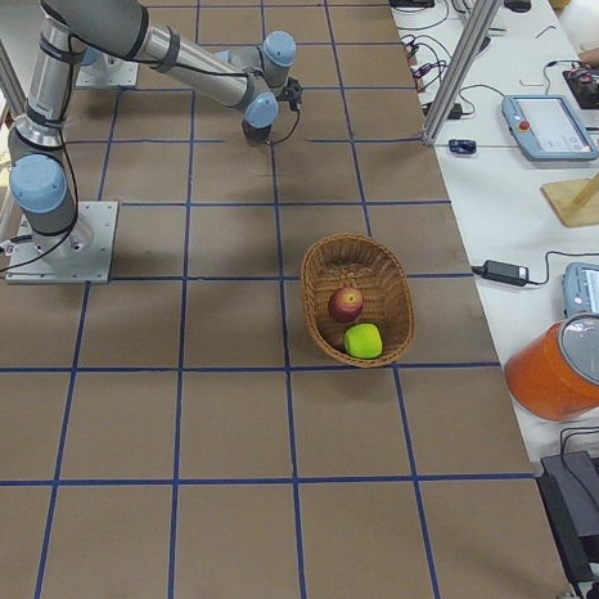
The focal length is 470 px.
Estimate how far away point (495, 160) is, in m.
1.484
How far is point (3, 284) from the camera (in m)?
1.179
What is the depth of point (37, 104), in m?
1.014
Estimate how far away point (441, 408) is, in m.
1.014
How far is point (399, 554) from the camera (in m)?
0.878
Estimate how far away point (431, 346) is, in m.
1.086
